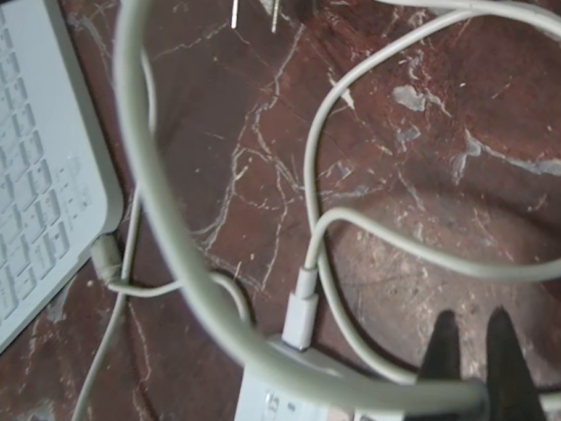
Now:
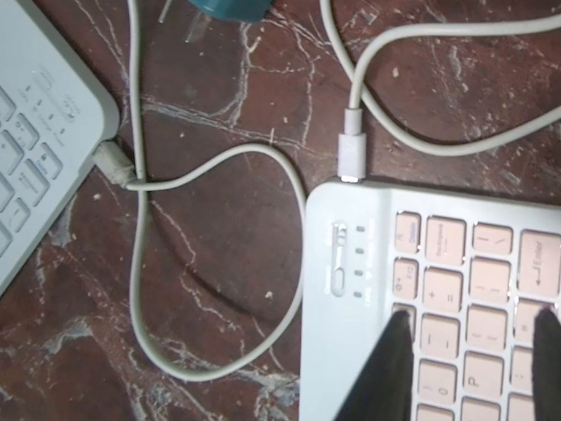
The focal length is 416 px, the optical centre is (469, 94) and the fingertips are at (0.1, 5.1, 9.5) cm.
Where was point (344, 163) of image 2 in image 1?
[290, 327]
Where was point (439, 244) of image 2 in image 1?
out of view
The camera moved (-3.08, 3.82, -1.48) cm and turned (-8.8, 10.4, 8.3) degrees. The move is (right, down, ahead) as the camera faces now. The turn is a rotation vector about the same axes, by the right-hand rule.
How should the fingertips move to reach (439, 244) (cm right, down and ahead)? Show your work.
Same point in image 1: out of view, so can't triangulate
Depth by eye: about 15.1 cm
Right of the camera: about -1.1 cm
Down from the camera: about 5.1 cm
From the fingertips = (right, down, depth) - fingertips = (-1.1, 5.1, 15.1) - (0.1, 5.1, 9.5) = (-1.2, 0.0, 5.6) cm
Would the fingertips close on that exact spot? no
